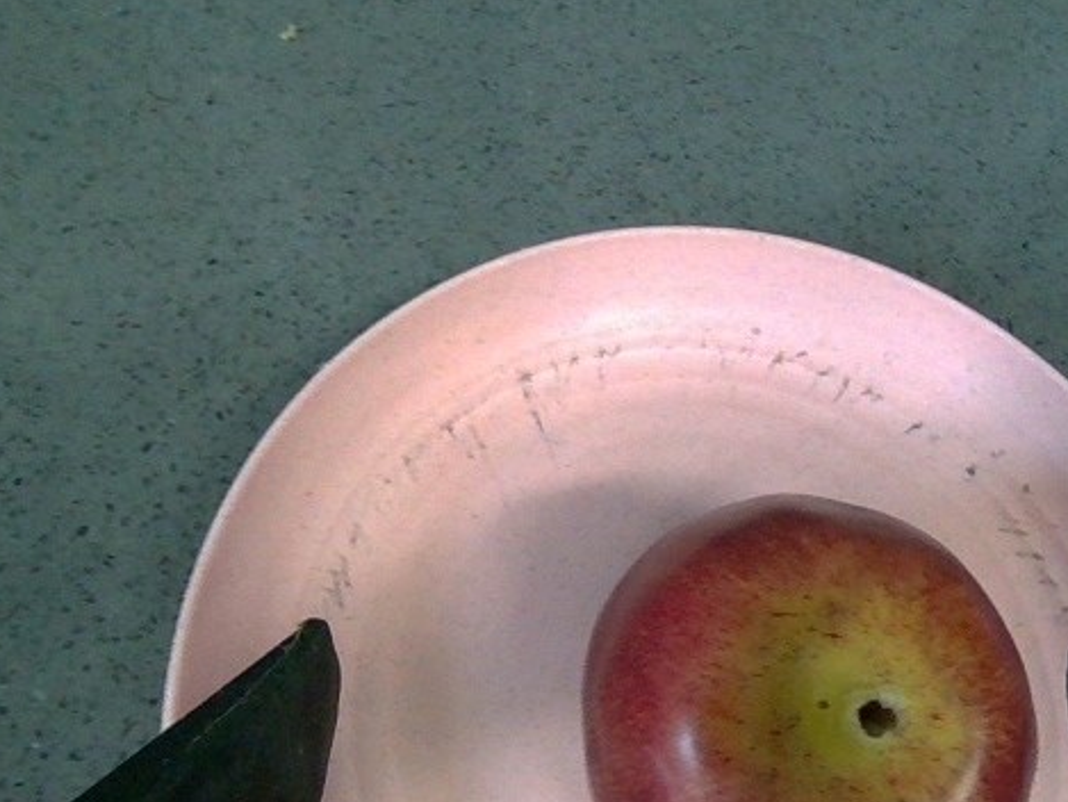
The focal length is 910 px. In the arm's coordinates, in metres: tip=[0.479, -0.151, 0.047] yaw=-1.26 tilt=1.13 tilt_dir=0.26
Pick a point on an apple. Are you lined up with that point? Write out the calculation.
Apple: pixel (804, 723)
Where the gripper would land if lowered straight down: (628, 780)
Error right in the image ≈ 0.025 m
Error up in the image ≈ 0.005 m
Image right, in the arm's axes = (cos(yaw), sin(yaw)) = (cos(-1.26), sin(-1.26)) = (0.306, -0.952)
Image up, in the arm's axes = (-sin(yaw), cos(yaw)) = (0.952, 0.306)
Move = error right × image right + error up × image up = 0.025 × (0.306, -0.952) + 0.005 × (0.952, 0.306) = (0.012, -0.022) m
Target = tip + move = (0.479, -0.151) + (0.012, -0.022) = (0.491, -0.173) m
Distance to move = √(0.012² + (-0.022)²) = 0.025 m
Lined up (within 0.02 m)? 0.025 ≥ 0.02, so no
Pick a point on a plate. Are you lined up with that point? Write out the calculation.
Plate: pixel (479, 479)
Where the gripper would land if lowered straight down: (628, 780)
Error right in the image ≈ -0.030 m
Error up in the image ≈ 0.084 m
Image right, in the arm's axes = (cos(yaw), sin(yaw)) = (cos(-1.26), sin(-1.26)) = (0.306, -0.952)
Image up, in the arm's axes = (-sin(yaw), cos(yaw)) = (0.952, 0.306)
Move = error right × image right + error up × image up = -0.030 × (0.306, -0.952) + 0.084 × (0.952, 0.306) = (0.071, 0.054) m
Target = tip + move = (0.479, -0.151) + (0.071, 0.054) = (0.550, -0.097) m
Distance to move = √(0.071² + 0.054²) = 0.089 m
Lined up (within 0.02 m)? 0.089 ≥ 0.02, so no
